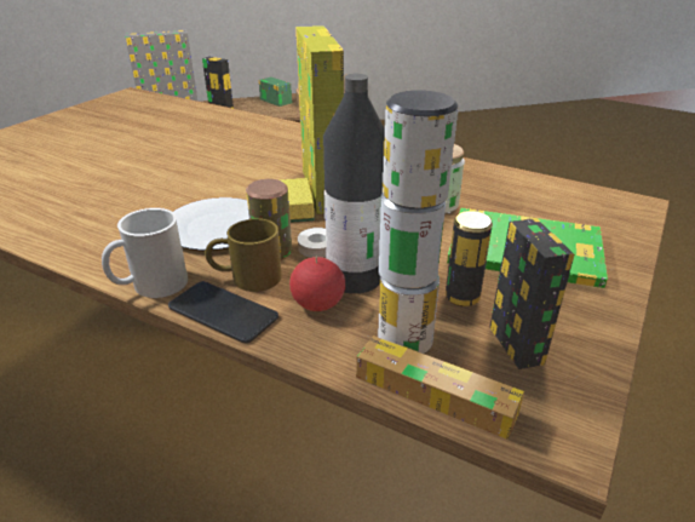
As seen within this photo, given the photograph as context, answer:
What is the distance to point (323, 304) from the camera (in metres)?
0.79

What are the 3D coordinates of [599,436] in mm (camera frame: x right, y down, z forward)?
(286, 199, 627)

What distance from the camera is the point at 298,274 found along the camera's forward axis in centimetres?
78.6

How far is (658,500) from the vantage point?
1.58 meters

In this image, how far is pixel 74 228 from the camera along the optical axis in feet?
3.35

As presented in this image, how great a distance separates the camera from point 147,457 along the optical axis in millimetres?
1719

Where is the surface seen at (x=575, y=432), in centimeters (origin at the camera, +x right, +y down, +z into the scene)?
(26.0, 19.6, 63.1)

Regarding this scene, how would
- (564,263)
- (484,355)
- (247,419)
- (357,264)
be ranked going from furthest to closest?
(247,419) → (357,264) → (484,355) → (564,263)

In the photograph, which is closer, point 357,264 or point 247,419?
point 357,264

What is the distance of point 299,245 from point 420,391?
377 mm

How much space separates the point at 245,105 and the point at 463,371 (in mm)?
1751

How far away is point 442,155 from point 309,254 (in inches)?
15.85

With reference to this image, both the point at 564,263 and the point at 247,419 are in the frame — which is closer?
the point at 564,263

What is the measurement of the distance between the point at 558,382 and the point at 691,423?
1.47 metres

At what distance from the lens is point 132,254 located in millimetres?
809

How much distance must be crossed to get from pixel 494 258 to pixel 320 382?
0.37 m

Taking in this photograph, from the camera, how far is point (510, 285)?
70.9 centimetres

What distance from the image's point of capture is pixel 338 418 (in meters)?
1.84

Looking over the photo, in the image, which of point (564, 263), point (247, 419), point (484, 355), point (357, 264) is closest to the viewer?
point (564, 263)

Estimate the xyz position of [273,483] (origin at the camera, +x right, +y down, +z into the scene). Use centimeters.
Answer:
(-21.8, 65.2, 163.8)

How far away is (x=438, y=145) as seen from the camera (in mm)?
573

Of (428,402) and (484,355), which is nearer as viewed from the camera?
(428,402)

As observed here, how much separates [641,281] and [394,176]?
51.5 cm
